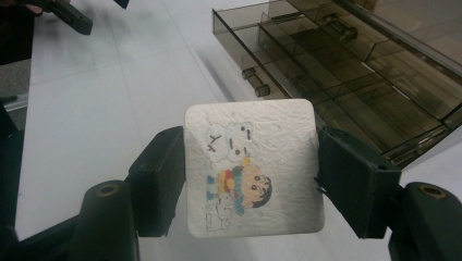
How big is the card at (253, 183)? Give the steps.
Actual size ≈ 4.8 cm
Edge pixels: (249, 102), (256, 235)
Size in the image = sqrt((256 - 249)^2 + (235 - 102)^2) = 133 px
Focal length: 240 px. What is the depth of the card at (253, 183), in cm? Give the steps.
Distance from the camera = focal length * actual size / size in the image = 240 * 4.8 / 133 = 8.7 cm
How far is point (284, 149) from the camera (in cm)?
8.7
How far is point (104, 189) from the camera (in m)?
0.066
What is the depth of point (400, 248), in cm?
6.1
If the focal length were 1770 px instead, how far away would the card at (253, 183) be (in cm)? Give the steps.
Distance from the camera = focal length * actual size / size in the image = 1770 * 4.8 / 133 = 63.9 cm
